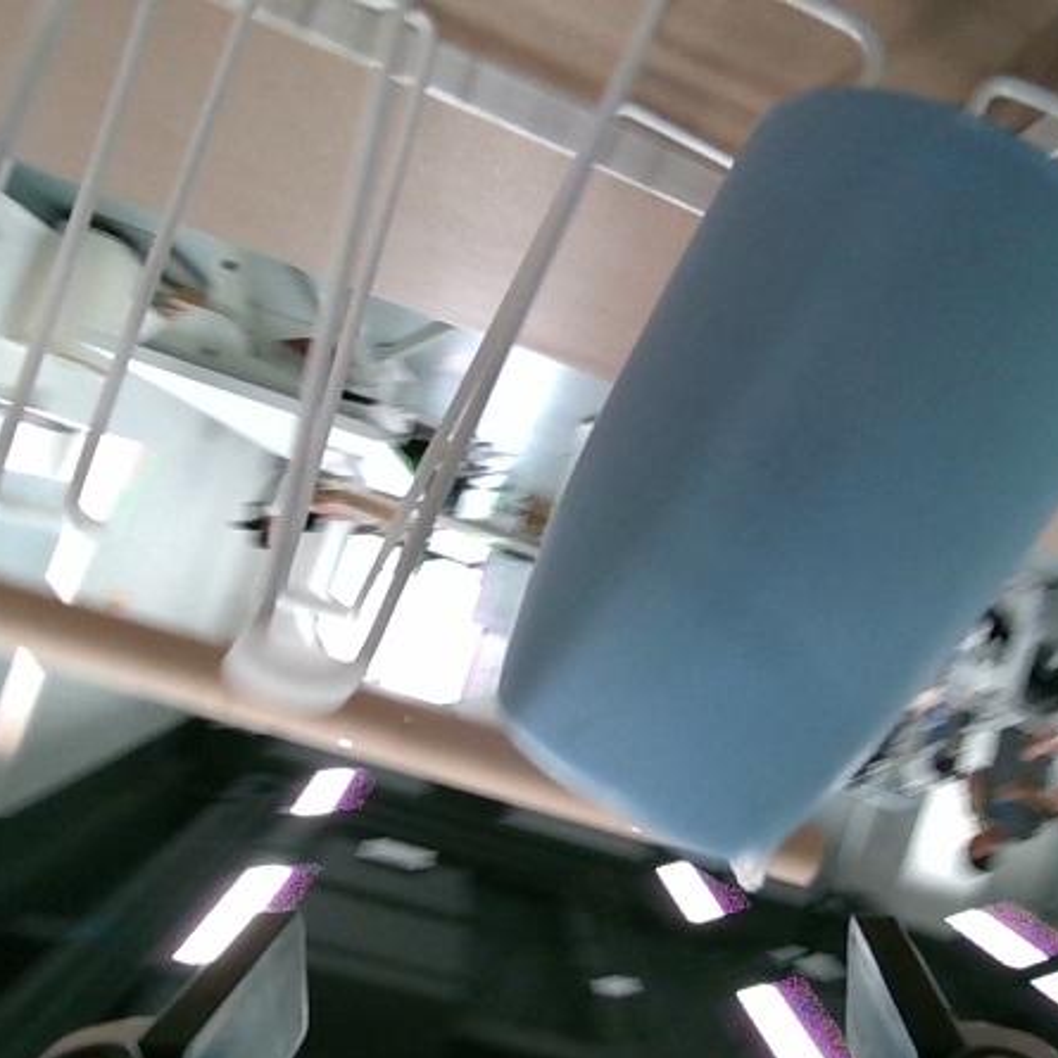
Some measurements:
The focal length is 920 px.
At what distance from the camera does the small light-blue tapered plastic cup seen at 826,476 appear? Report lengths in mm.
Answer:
127 millimetres.
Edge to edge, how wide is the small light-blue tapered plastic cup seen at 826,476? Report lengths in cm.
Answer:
6.8 centimetres.
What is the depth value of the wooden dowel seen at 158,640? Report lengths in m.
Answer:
0.177 metres.
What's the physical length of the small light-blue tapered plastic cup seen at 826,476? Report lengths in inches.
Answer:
4.3 inches.
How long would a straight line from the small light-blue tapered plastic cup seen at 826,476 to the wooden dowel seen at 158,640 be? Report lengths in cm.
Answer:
13.2 centimetres.
